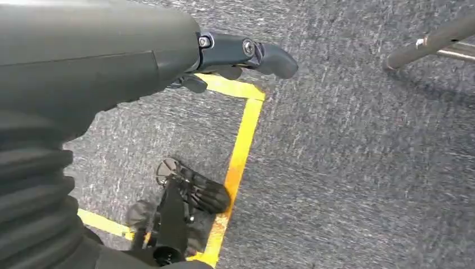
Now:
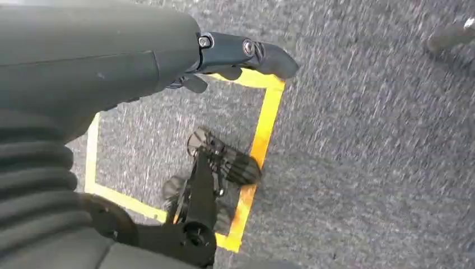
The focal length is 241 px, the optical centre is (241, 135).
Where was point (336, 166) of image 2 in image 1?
[313, 173]
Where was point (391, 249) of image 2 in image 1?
[365, 254]
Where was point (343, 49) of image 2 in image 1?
[317, 65]
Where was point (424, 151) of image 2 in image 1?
[389, 157]
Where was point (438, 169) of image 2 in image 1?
[401, 174]
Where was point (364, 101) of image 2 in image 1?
[337, 111]
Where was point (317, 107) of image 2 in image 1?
[295, 117]
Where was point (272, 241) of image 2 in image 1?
[251, 254]
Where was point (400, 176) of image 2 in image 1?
[370, 182]
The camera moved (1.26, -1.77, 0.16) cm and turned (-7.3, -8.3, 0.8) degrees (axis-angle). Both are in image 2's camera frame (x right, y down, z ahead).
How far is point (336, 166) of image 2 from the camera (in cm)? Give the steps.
Match in image 1: (313, 173)
Lens distortion: small
Corrected for the turn = (313, 173) rotated by (7.3, 8.3, -0.8) degrees = (352, 142)
Shift in y = 142 - 166 = -24 px
Pixels from centre = 142 - 135 = 7 px
Depth = (focal length * move down - pixels from centre * move ahead) / shift = (241 * (-1.77) - 7 * 0.16) / (-24) = (-426.57 - 1.12) / (-24) = -427.69 / (-24) = 17.8 cm
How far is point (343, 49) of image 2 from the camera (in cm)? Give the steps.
Match in image 1: (317, 65)
Lens distortion: small
Corrected for the turn = (317, 65) rotated by (7.3, 8.3, -0.8) degrees = (361, 23)
Shift in y = 23 - 49 = -26 px
Pixels from centre = 23 - 135 = -112 px
Depth = (focal length * move down - pixels from centre * move ahead) / shift = (241 * (-1.77) - (-112) * 0.16) / (-26) = (-426.57 - (-17.92)) / (-26) = -408.65 / (-26) = 15.7 cm
